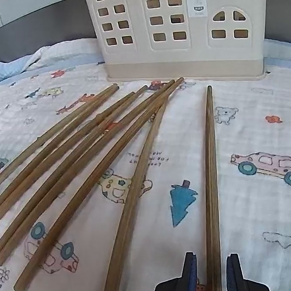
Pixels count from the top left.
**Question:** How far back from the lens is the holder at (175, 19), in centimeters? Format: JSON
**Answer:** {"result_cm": 24.5}

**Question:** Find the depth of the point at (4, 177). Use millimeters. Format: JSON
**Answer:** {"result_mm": 236}

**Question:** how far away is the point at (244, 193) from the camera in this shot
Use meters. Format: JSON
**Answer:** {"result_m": 0.153}

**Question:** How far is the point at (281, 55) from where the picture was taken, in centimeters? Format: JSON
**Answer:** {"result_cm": 30.0}

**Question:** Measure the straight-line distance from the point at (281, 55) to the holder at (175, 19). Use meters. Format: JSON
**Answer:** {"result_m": 0.154}

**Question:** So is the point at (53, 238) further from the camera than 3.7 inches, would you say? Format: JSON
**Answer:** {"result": true}

